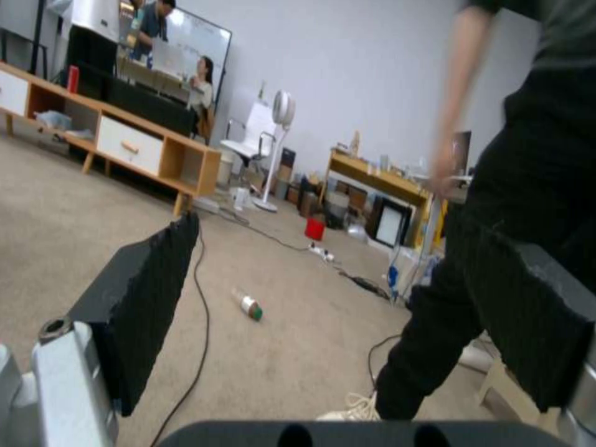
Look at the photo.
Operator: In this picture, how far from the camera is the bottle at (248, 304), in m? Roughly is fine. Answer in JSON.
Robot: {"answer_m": 1.2}
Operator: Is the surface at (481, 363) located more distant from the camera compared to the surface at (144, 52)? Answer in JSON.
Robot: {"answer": false}
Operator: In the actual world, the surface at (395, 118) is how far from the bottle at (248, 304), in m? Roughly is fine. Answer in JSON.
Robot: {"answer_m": 4.1}
